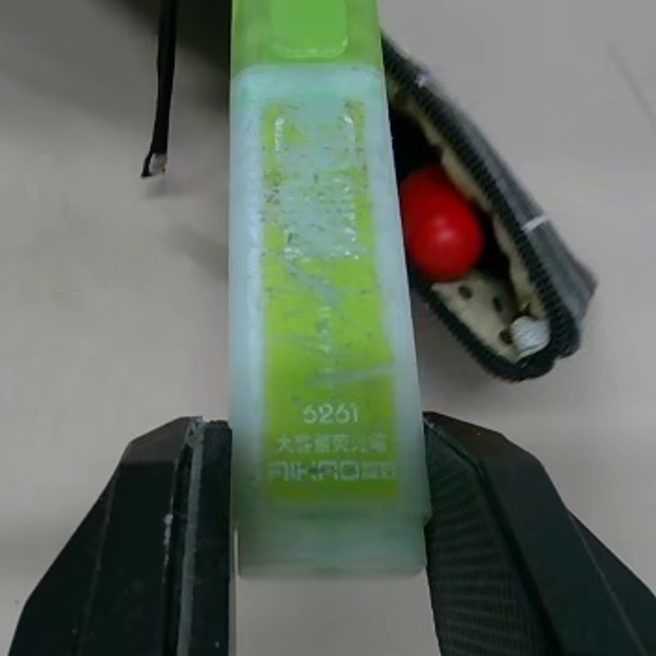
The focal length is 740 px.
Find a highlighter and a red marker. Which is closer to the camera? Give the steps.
Highlighter: pixel (326, 270), depth ≈ 9.9 cm
Red marker: pixel (441, 225), depth ≈ 18.4 cm
Compare the depths: 9.9 < 18.4
Closer: highlighter
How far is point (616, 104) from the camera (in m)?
0.322
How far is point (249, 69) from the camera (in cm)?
11.4
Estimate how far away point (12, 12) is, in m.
0.240
